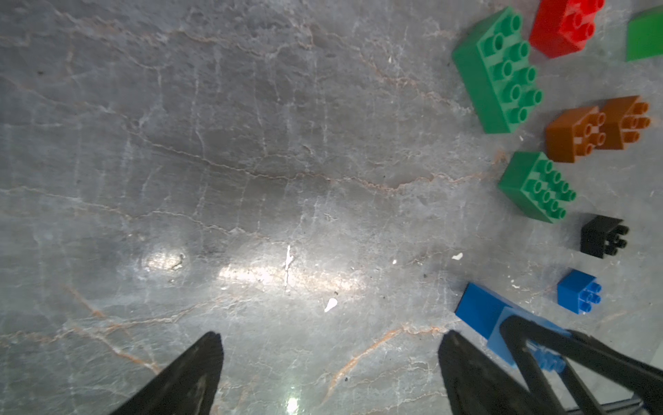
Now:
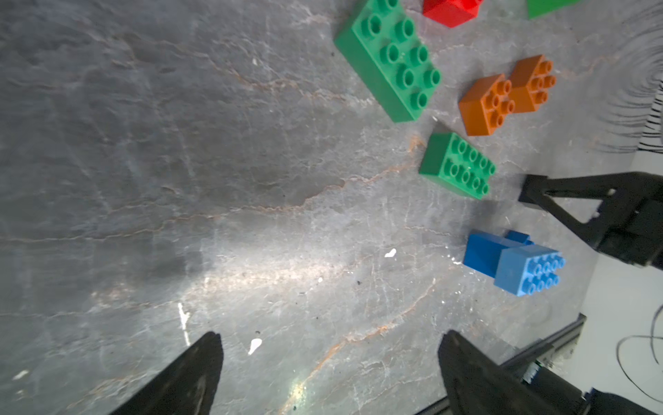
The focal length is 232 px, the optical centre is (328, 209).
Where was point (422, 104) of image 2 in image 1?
[522, 118]
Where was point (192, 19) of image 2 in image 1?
[356, 20]
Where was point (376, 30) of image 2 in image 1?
[498, 47]
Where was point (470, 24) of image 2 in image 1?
[570, 57]
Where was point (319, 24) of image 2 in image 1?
[443, 38]
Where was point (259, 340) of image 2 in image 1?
[335, 301]
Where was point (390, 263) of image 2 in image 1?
[454, 265]
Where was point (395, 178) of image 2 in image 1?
[475, 185]
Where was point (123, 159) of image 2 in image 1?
[285, 117]
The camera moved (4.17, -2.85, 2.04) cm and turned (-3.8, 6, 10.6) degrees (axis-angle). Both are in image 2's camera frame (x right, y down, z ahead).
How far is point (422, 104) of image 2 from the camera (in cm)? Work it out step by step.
Same point in image 1: (522, 118)
Lens distortion: small
With the camera's turn undone = (522, 118) rotated by (3.8, -6, -10.6) degrees = (469, 76)
Shift in x = 469 - 422 = 47 px
Pixels from centre = 469 - 328 = 141 px
Depth = (focal length * move right - pixels from centre * move ahead) / shift = (232 * 4.17 - 141 * 2.04) / 47 = (967.44 - 287.64) / 47 = 679.8 / 47 = 14.5 cm
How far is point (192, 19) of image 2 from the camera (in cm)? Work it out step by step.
Same point in image 1: (356, 20)
Lens distortion: small, but non-square pixels can throw off triangulation
Depth ≈ 9.9 cm
